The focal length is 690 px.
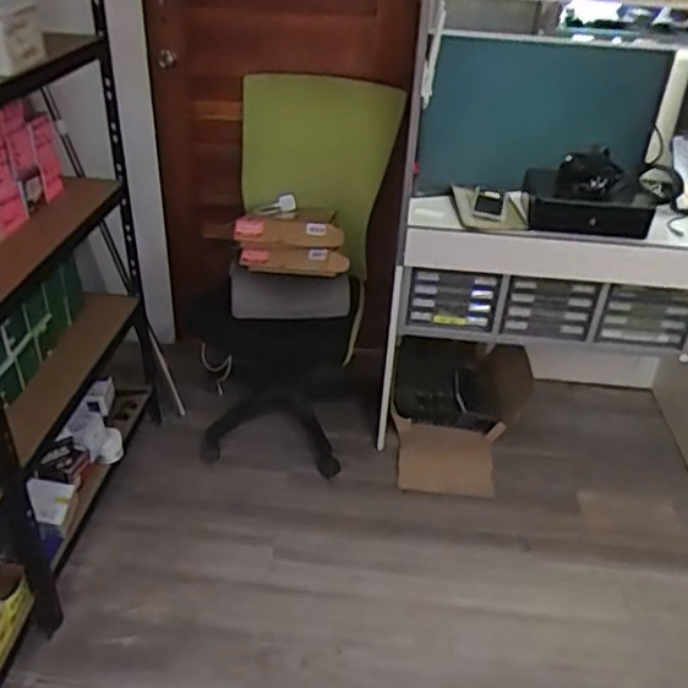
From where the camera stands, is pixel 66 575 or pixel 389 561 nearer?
pixel 66 575

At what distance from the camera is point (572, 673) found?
1542mm

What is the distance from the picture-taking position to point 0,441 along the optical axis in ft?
4.01

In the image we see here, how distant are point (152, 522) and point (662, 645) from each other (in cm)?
124.6

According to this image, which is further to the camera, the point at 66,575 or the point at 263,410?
the point at 263,410

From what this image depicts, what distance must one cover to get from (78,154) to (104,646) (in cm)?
104.2

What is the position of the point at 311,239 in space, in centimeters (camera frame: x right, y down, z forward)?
(-8.1, -26.0, 172.6)

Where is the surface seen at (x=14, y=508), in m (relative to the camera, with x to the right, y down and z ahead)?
(-0.634, 0.316, 1.332)

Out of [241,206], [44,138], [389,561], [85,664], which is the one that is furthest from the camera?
[241,206]

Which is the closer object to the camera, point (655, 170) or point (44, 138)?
point (44, 138)

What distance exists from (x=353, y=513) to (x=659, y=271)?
101.2cm

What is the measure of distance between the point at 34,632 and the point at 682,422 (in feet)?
5.97

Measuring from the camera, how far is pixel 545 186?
6.113 ft

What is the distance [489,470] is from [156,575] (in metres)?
0.97

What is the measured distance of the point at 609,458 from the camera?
2.14 m

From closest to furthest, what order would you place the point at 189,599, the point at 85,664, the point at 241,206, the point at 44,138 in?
the point at 44,138 → the point at 85,664 → the point at 189,599 → the point at 241,206

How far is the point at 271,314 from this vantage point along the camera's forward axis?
5.864ft

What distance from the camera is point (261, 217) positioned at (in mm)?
1743

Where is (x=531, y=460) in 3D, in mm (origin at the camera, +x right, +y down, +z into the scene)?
(567, 353, 2092)

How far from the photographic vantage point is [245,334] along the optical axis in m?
1.85

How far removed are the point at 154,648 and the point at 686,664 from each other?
3.907ft

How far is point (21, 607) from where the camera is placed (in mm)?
1354

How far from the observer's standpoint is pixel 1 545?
52.99 inches
